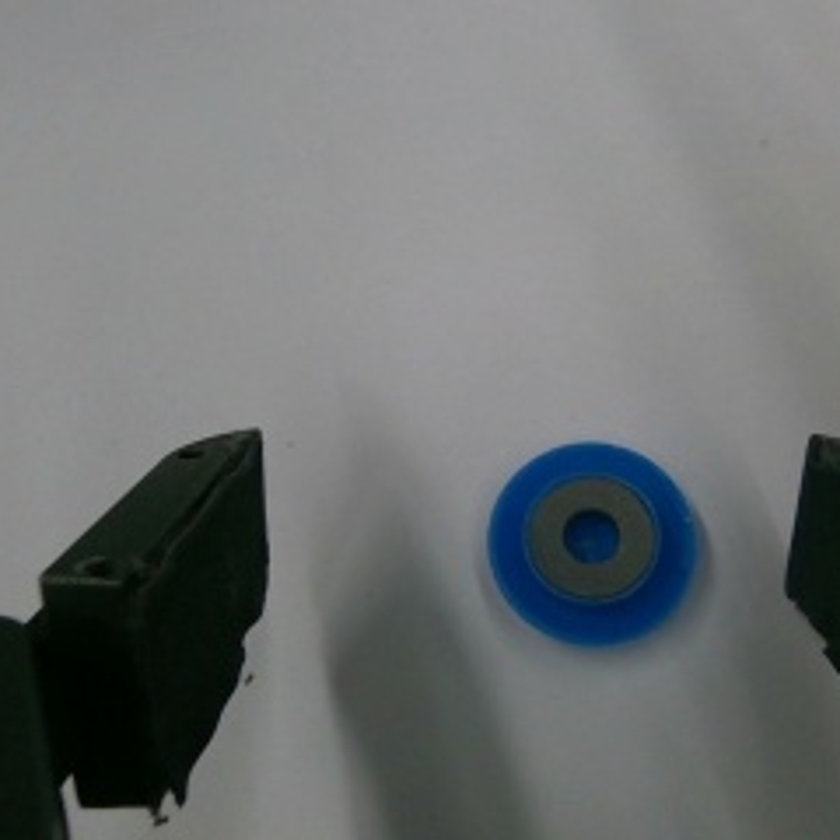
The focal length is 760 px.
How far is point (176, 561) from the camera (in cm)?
6.7
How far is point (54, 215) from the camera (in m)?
0.157
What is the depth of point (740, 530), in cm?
11.2
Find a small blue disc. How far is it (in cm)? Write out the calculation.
Location: (593, 540)
Endpoints: (518, 471), (664, 617)
Size in pixels = √((664 - 518)² + (617 - 471)²) = 206 px
Actual size ≈ 3.0 cm
Depth = focal length · actual size / size in pixels = 760 · 3.0 / 206 = 11.1 cm
